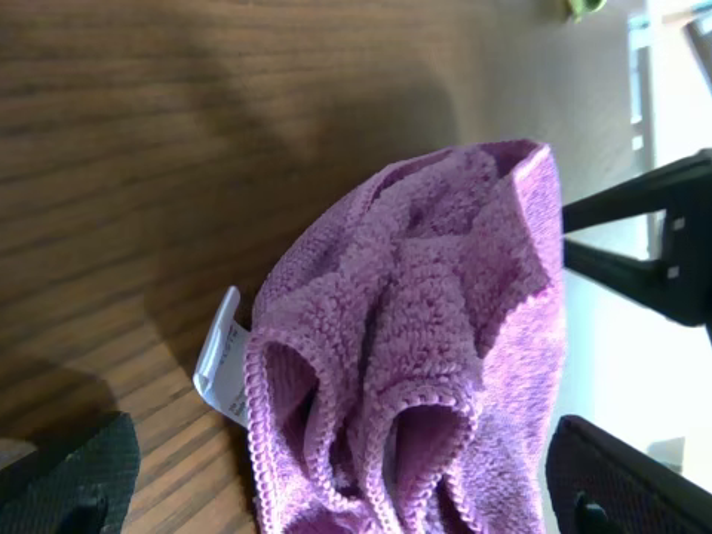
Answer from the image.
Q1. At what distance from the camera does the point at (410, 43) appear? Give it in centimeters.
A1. 19

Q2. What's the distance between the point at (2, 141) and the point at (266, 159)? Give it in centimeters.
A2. 6

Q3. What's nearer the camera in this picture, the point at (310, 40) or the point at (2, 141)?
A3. point at (2, 141)

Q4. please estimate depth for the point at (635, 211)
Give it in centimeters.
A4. 21

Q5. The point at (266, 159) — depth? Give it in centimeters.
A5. 13

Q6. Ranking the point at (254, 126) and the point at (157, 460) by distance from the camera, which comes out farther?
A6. point at (254, 126)

